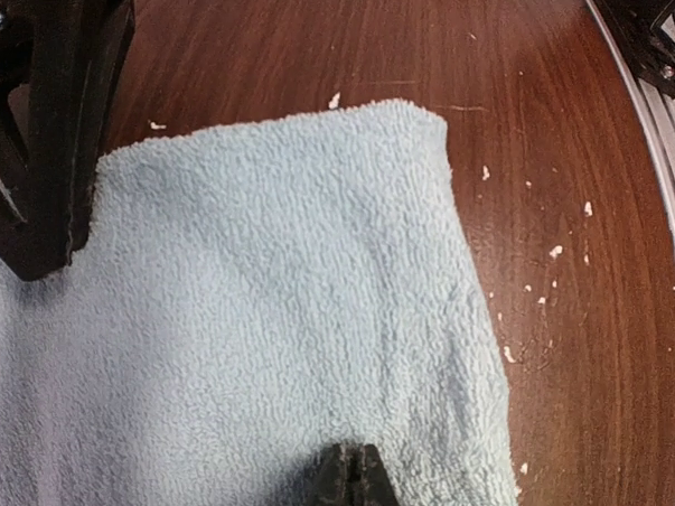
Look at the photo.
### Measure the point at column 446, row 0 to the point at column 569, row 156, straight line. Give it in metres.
0.114 metres.

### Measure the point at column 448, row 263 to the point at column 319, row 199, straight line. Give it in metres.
0.042 metres.

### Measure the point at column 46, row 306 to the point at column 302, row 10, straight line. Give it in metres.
0.165 metres.

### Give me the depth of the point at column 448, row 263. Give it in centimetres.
10.9 centimetres.

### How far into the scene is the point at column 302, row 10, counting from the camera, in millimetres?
157 millimetres.

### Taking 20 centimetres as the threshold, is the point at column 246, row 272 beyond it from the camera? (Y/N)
N.

